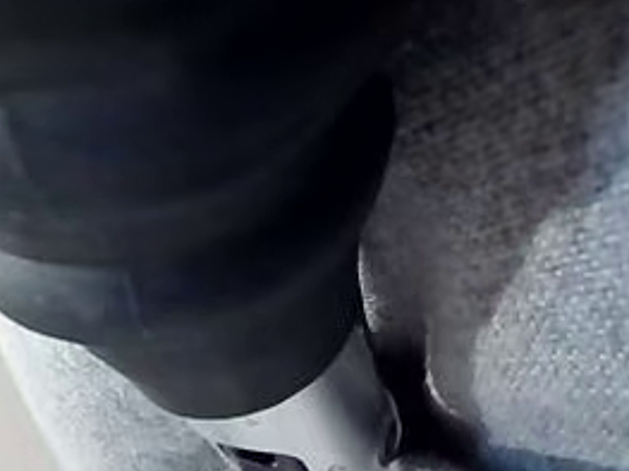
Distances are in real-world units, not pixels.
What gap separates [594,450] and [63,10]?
0.207 ft

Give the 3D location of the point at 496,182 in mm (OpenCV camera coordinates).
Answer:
(18, -5, 72)

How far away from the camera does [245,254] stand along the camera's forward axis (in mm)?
66

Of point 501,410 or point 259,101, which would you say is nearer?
point 259,101

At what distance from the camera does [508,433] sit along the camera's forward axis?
79 mm

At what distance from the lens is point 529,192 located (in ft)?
0.232

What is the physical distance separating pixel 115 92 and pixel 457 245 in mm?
38

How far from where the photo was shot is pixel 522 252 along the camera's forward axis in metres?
0.072

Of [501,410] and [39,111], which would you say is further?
[501,410]

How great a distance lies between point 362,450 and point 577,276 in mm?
38

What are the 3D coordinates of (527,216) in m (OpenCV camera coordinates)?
(0.021, -0.002, 0.071)

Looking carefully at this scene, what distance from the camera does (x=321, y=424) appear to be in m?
0.084

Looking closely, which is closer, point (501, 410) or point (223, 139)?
point (223, 139)

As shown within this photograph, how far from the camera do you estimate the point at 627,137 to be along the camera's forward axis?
6.3 cm

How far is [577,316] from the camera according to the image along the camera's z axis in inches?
2.76

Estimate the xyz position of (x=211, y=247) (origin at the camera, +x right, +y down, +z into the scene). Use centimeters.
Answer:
(-0.9, 0.1, 6.5)

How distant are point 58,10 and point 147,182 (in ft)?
0.046

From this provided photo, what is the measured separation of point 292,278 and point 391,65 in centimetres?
2.5

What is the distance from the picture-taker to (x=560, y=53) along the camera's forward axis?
6.6 cm

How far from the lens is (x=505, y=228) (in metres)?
0.072

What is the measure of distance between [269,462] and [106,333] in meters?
0.033
